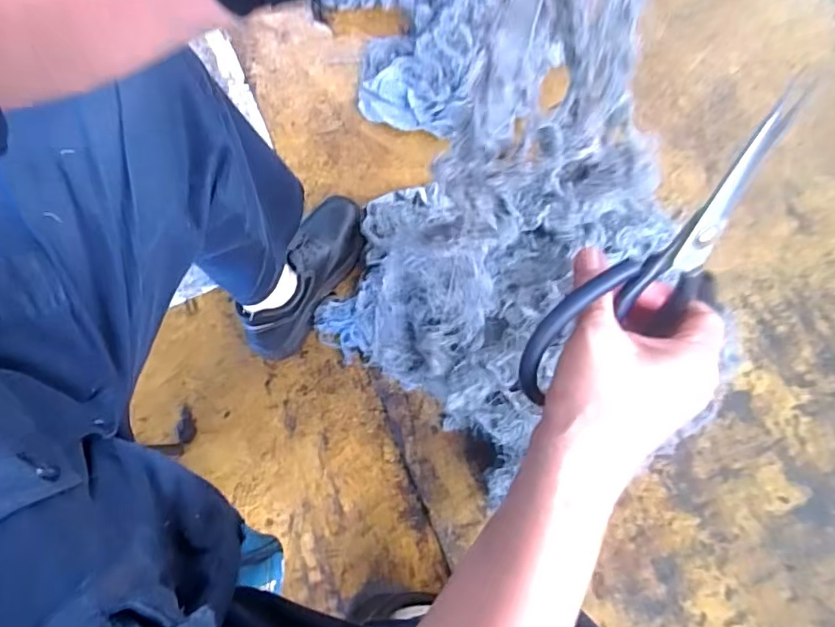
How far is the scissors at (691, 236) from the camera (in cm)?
28.8
